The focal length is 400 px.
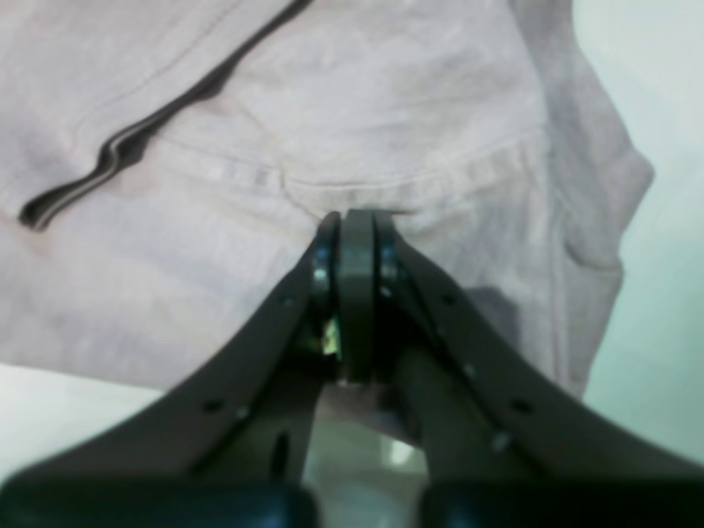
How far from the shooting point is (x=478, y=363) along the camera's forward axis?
0.214ft

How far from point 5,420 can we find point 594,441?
179 millimetres

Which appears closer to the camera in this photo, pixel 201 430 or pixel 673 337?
pixel 201 430

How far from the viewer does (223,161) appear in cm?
12.7

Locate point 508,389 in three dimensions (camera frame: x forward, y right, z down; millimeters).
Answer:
(60, 24, 19)

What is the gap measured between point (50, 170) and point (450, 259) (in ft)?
0.401

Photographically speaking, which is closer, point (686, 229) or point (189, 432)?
point (189, 432)

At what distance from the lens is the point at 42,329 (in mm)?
136

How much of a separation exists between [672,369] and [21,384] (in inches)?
8.12

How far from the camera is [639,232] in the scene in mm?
106

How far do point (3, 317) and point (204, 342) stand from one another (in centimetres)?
6.5

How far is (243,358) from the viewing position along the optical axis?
7.1cm

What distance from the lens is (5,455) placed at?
0.488ft

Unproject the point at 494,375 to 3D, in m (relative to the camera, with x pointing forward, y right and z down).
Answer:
(0.062, 0.023, 0.018)

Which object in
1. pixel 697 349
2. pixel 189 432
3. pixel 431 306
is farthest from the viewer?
pixel 697 349

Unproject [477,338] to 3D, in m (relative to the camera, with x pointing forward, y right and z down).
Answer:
(0.071, 0.023, 0.013)

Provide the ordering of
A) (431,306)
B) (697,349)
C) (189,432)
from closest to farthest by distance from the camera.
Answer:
(189,432) < (431,306) < (697,349)

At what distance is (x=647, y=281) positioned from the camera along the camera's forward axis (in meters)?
0.109

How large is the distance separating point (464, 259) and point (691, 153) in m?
0.070

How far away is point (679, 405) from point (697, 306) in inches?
1.24

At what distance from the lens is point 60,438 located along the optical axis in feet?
0.472

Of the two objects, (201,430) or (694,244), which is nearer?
(201,430)

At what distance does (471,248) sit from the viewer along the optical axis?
113mm
